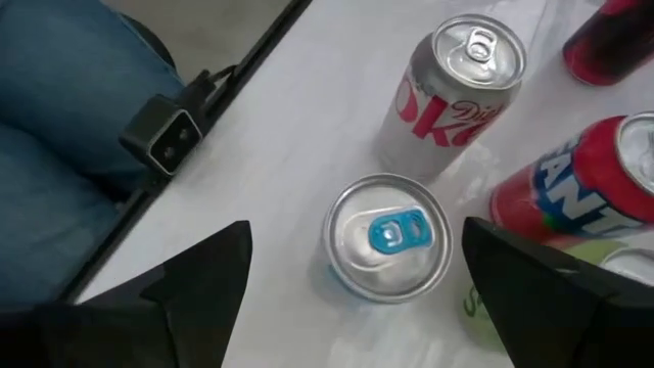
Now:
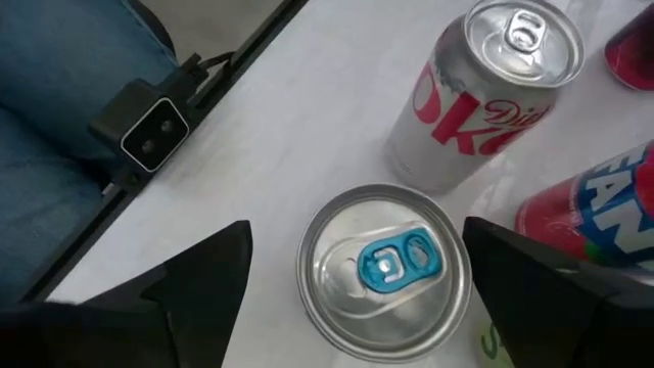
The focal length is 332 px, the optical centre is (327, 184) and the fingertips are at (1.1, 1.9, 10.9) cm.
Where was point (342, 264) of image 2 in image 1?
[356, 231]
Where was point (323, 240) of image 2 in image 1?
[342, 214]
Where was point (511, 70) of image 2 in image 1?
[470, 76]
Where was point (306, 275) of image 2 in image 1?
[330, 242]
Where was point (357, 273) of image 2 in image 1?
[368, 238]
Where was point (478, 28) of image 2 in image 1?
[444, 42]
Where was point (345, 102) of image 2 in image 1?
[338, 105]
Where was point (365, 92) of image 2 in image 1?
[355, 95]
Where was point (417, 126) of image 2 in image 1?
[400, 124]
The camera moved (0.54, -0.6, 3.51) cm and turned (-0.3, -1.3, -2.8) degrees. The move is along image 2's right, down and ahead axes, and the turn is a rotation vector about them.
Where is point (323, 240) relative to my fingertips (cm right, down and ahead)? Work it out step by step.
Match in image 1: (342, 214)
Lens distortion: small
Corrected for the turn = (342, 214) rotated by (0.3, 1.3, 2.8) degrees = (348, 213)
Shift in y = 213 − 240 = -27 px
Pixels from centre = 213 − 184 = 29 px
Depth = (focal length × move down − pixels from centre × move ahead) / shift = (332 × (-0.6) − 29 × 3.51) / (-27) = (-199.2 − 101.79) / (-27) = -300.99 / (-27) = 11.1 cm
Right of the camera = (x − centre x) × depth / focal length = (323 − 327) × 11.1 / 332 = -0.1 cm
Down from the camera = (y − centre y) × depth / focal length = (240 − 184) × 11.1 / 332 = 1.9 cm
Offset = (right, down, depth) − fingertips = (-0.1, 1.9, 11.1) − (1.1, 1.9, 10.9) = (-1.2, 0.0, 0.2) cm
Between the fingers? yes
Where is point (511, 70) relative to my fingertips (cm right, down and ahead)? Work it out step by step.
Match in image 1: (470, 76)
Lens distortion: small
Corrected for the turn = (470, 76) rotated by (0.3, 1.3, 2.8) degrees = (485, 80)
Shift in x = 485 − 511 = -26 px
Pixels from centre = 485 − 327 = 158 px
Depth = (focal length × move right − pixels from centre × move ahead) / shift = (332 × 0.54 − 158 × 3.51) / (-26) = (179.28 − 554.58) / (-26) = -375.3 / (-26) = 14.4 cm
Right of the camera = (x − centre x) × depth / focal length = (511 − 327) × 14.4 / 332 = 8.0 cm
Down from the camera = (y − centre y) × depth / focal length = (70 − 184) × 14.4 / 332 = -4.9 cm
Offset = (right, down, depth) − fingertips = (8.0, -4.9, 14.4) − (1.1, 1.9, 10.9) = (6.9, -6.8, 3.5) cm
Between the fingers? no
